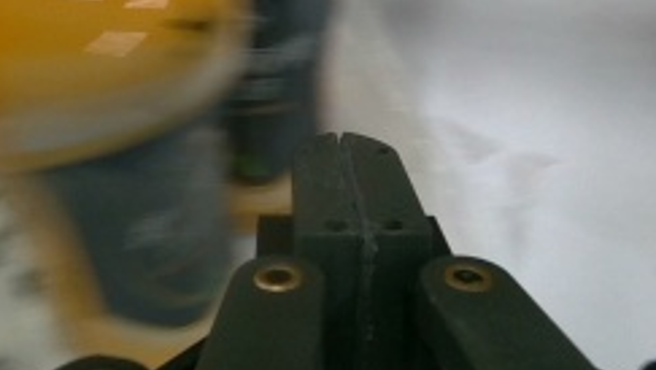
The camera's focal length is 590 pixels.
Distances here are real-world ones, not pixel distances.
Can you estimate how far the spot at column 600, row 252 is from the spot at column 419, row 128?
8.4 cm.
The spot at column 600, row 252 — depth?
22.9 cm.
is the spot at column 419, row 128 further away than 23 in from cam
No.
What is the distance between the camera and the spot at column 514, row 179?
24.5 cm.
